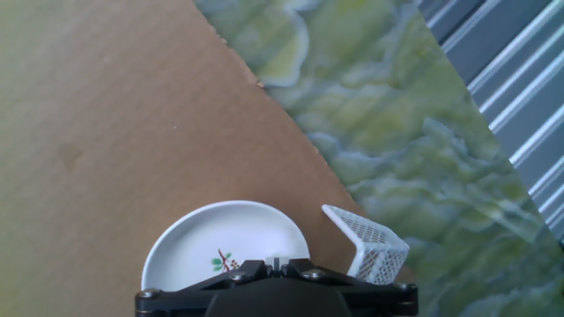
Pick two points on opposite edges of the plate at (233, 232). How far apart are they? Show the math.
Physical size ≈ 8.5 cm
Edge pixels: (146, 259), (293, 222)
Apparent size = sqrt((293 - 146)^2 + (259 - 222)^2) = 152 px
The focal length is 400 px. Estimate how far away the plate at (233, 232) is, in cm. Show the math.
Depth = focal length * physical size / apparent size = 400 * 8.5 / 152 = 22.4 cm
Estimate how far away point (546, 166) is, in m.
0.330
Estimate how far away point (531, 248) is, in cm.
34.9
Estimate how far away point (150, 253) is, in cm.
22.2
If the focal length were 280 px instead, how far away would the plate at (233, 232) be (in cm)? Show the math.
Depth = focal length * physical size / apparent size = 280 * 8.5 / 152 = 15.7 cm
